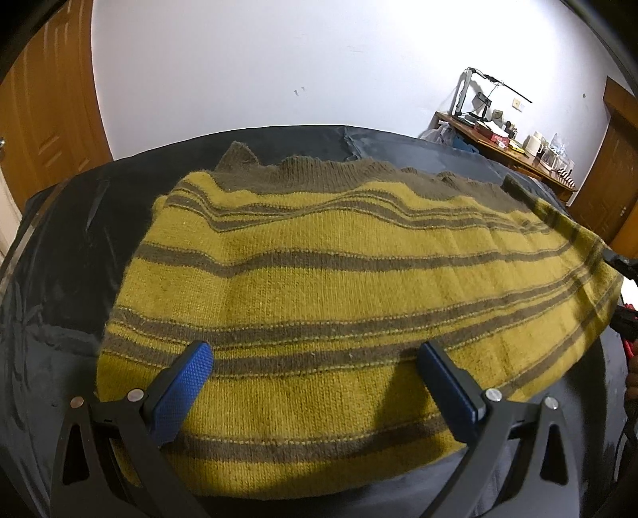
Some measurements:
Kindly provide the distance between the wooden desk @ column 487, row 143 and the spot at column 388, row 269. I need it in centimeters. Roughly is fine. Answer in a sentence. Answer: The wooden desk @ column 487, row 143 and the spot at column 388, row 269 sit about 154 cm from each other.
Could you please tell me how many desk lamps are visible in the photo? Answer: There is one desk lamp.
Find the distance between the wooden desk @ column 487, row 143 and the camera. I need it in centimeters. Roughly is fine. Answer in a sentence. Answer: From where the picture was taken, the wooden desk @ column 487, row 143 is about 103 cm away.
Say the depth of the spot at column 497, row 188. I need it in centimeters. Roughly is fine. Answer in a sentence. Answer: The spot at column 497, row 188 sits 27 cm from the camera.
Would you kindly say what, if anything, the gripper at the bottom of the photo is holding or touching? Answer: The gripper doesn't appear to be holding anything, though its fingers are over or against the striped knitted fabric.
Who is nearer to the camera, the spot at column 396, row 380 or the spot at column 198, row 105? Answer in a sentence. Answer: From the camera's viewpoint, the closer of the spot at column 396, row 380 and the spot at column 198, row 105 is the spot at column 396, row 380.
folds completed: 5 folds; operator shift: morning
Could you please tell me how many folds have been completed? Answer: 5 folds
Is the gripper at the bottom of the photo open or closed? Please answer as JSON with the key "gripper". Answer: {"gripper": "open"}
